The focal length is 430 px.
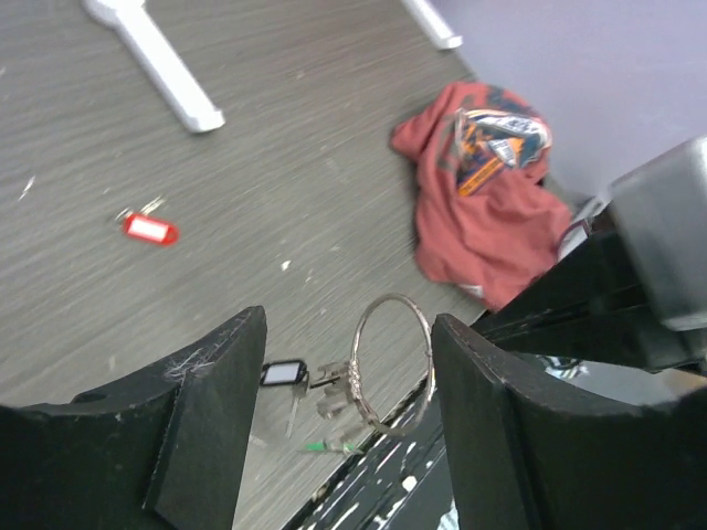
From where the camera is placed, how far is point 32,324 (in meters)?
0.34

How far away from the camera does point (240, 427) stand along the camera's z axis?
0.378ft

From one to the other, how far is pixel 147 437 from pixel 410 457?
1.407ft

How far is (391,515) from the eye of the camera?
41.7 cm

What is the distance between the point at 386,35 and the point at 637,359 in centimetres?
66.2

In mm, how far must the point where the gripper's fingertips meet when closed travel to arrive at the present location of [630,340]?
102

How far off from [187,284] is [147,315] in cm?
4.5

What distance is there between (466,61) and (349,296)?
52.2 centimetres

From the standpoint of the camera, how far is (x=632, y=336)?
0.15m

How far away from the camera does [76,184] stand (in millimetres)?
396

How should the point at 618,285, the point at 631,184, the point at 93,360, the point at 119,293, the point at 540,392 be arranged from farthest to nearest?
the point at 119,293
the point at 93,360
the point at 618,285
the point at 631,184
the point at 540,392

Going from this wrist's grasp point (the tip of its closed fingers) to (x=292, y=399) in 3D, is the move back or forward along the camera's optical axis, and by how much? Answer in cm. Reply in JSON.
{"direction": "forward", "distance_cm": 26.5}

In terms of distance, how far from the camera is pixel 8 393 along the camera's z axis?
0.32 metres

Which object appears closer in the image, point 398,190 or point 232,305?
point 232,305

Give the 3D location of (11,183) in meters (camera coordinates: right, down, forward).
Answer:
(-0.299, -0.073, 0.373)

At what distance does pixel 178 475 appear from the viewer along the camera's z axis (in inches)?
2.99

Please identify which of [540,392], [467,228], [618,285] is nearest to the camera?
[540,392]

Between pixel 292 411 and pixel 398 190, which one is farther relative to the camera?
pixel 398 190

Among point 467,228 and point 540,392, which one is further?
point 467,228

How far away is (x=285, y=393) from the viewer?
41.4 centimetres

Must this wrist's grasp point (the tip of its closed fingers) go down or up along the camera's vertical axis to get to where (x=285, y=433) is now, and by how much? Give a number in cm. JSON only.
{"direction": "down", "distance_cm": 13.8}

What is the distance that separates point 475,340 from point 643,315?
7.8 cm

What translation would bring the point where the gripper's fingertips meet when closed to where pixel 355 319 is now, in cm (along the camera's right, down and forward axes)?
(0.4, 4.1, 32.7)

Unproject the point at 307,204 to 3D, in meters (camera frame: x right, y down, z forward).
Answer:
(-0.053, -0.072, 0.502)

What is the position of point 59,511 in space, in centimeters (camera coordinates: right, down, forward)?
(-3.5, 2.9, 5.1)

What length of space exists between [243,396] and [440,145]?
0.51 m

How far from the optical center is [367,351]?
0.47 metres
